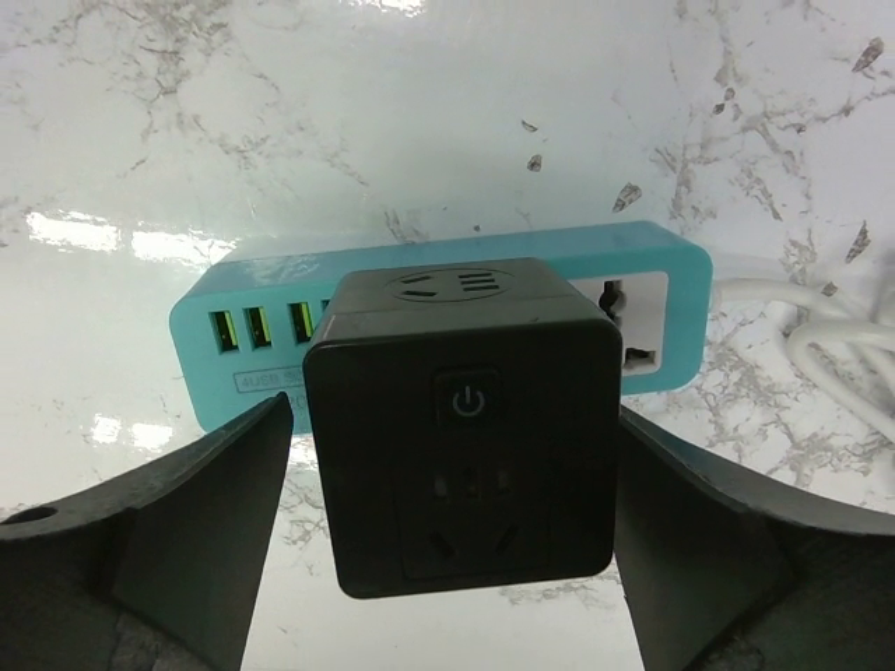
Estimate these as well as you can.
Suppose both were swapped for identical balls at the same spots. Which ball would appear larger, the black cube socket located at (464, 380) or the teal power strip located at (244, 325)?
The black cube socket.

Setting something down next to the black cube socket located at (464, 380) but not between the black cube socket located at (464, 380) and the teal power strip located at (244, 325), which side of the black cube socket located at (464, 380) should it go, left or right?
Right.

If the black cube socket located at (464, 380) were moved slightly leftward in the frame, would it get farther from the teal power strip located at (244, 325) in the image?
No.

